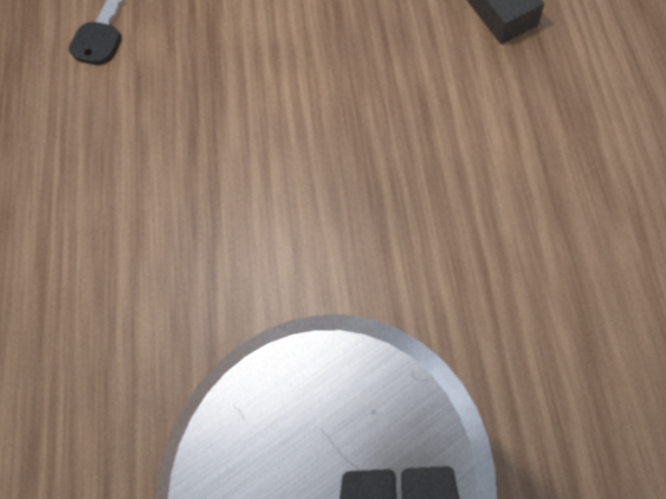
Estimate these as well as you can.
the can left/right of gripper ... left
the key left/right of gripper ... left
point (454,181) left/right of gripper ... right
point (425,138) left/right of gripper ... right
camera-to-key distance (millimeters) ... 298
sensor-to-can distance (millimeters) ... 117
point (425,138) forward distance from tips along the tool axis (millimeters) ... 188
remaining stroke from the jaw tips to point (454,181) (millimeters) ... 178
